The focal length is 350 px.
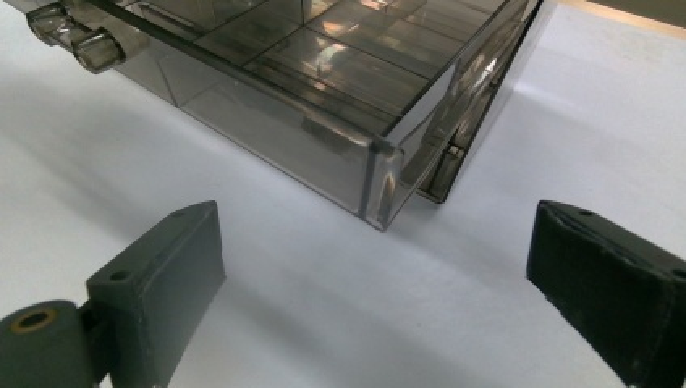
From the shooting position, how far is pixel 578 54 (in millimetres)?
289

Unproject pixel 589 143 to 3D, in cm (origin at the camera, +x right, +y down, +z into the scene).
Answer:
(15.6, -3.2, 22.0)

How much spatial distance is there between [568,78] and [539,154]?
0.10 metres

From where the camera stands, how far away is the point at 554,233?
3.18 inches

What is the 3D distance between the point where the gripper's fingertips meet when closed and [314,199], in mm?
69

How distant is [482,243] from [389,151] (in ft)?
0.39

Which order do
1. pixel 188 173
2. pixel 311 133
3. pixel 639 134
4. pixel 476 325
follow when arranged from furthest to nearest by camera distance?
pixel 639 134 > pixel 188 173 > pixel 476 325 > pixel 311 133

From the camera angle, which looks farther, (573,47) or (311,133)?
(573,47)

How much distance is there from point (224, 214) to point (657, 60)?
0.36 m

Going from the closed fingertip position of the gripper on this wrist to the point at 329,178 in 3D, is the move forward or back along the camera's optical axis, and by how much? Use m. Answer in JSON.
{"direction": "back", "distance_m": 0.025}

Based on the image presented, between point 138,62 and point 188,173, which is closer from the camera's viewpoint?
point 138,62

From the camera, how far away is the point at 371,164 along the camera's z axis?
7.3 cm

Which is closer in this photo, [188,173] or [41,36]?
[41,36]

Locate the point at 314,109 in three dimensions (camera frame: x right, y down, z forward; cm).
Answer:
(-0.6, -1.8, 7.5)

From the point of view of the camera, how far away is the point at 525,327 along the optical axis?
14.4cm

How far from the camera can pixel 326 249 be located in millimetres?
160

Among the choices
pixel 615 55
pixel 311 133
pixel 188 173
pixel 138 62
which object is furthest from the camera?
pixel 615 55

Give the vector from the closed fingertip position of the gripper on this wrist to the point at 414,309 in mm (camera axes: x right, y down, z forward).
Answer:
(21, 42, 33)

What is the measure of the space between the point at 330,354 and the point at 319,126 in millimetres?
94

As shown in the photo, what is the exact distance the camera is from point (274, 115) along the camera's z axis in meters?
0.08

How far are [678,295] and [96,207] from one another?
0.20 m

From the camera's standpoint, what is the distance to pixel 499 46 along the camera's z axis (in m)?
0.12

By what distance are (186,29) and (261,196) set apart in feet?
0.38

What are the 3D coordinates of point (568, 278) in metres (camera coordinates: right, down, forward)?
(0.050, 0.019, 0.077)

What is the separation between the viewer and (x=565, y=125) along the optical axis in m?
0.23

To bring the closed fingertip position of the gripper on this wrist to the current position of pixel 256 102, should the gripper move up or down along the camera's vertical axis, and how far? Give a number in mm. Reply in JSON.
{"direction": "up", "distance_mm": 29}

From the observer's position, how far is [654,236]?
0.580 feet
